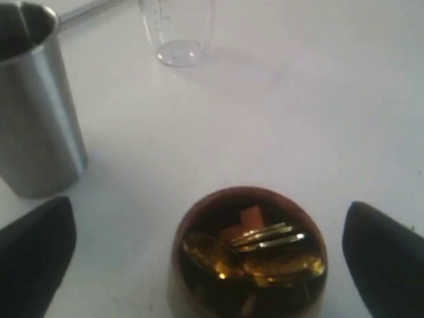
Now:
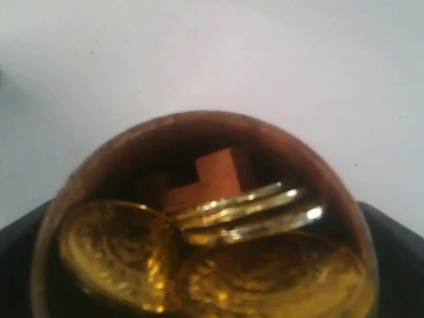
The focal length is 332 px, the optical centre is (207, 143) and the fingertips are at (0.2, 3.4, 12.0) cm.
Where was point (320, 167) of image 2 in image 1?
[303, 215]
